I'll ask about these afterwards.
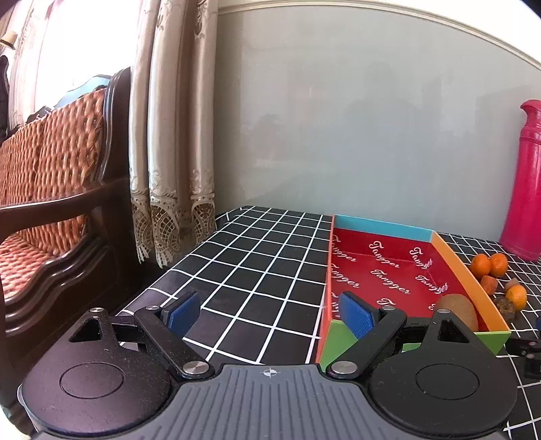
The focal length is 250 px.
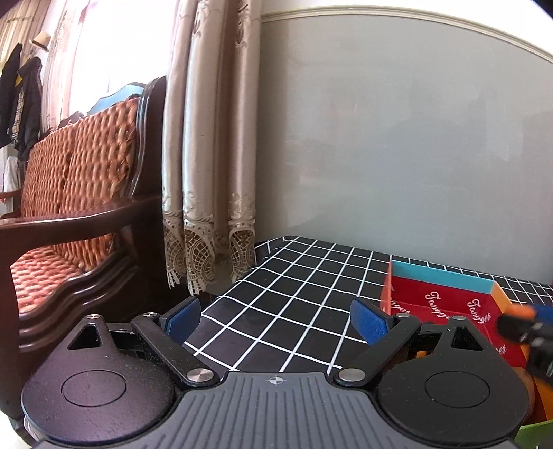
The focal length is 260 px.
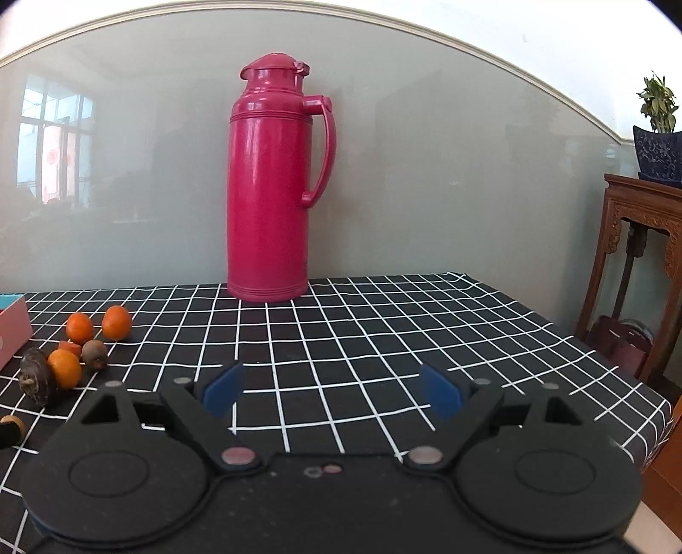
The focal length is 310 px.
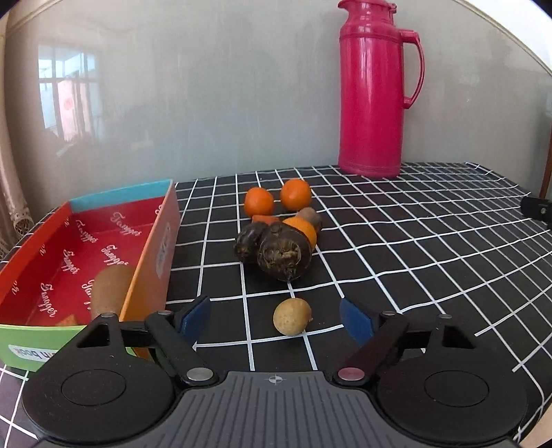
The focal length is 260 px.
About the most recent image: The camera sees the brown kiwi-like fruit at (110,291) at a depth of fifteen centimetres.
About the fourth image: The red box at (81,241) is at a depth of twenty-nine centimetres.
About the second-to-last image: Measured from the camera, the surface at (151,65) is forty centimetres away.
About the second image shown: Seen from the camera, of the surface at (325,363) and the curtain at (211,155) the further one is the curtain at (211,155).
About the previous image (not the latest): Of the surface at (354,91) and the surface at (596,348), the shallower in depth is the surface at (354,91).
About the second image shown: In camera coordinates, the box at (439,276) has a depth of twenty-nine centimetres.
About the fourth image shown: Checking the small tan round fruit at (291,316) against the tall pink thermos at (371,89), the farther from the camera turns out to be the tall pink thermos.
